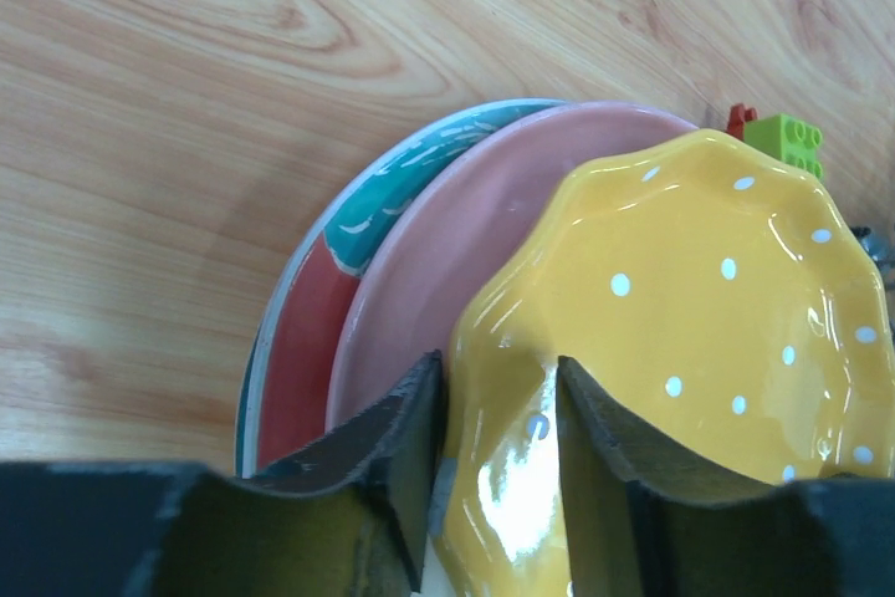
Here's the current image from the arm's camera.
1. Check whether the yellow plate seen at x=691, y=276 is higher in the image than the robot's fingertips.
Yes.
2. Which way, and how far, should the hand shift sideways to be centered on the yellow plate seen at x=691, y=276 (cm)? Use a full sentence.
Compared with the fingertips, the yellow plate seen at x=691, y=276 sits off to the side by 6 cm right.
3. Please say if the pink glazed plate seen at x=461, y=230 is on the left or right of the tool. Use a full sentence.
The pink glazed plate seen at x=461, y=230 lies to the gripper's left.
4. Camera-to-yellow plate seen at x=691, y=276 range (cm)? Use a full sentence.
The distance between the camera and the yellow plate seen at x=691, y=276 comes out to 18 cm.
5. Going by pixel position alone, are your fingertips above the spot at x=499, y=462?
Yes.
